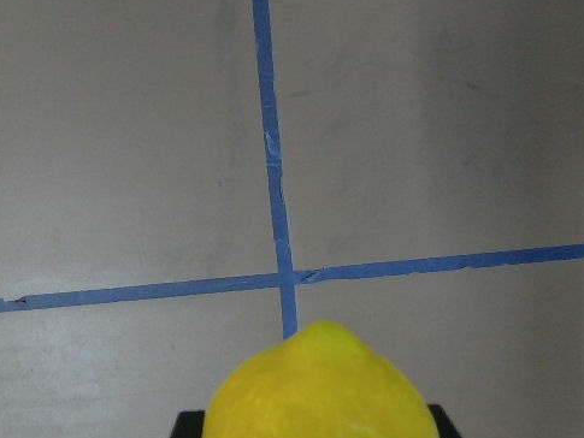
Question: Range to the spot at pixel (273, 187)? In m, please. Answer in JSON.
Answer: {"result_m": 0.363}

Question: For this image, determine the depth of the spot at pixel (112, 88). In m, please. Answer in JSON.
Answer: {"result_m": 0.347}

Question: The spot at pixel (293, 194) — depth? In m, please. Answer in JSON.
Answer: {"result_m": 0.364}

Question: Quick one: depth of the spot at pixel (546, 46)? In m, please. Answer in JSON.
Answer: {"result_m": 0.359}

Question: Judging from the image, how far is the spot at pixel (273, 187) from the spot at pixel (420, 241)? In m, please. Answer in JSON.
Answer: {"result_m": 0.104}

